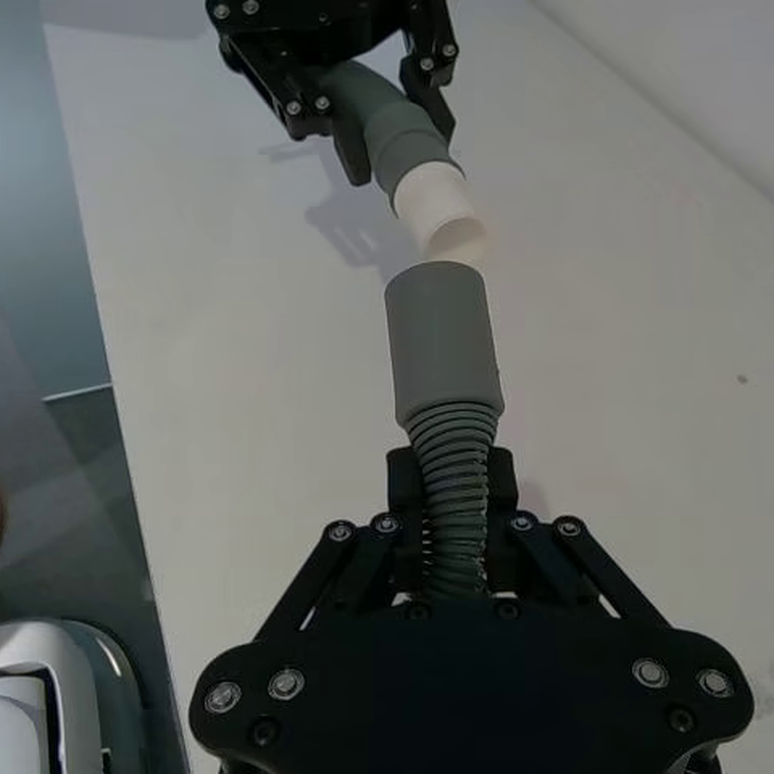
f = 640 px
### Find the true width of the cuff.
Roughly 2.7 cm.

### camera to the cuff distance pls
It's roughly 16.7 cm from the lens.

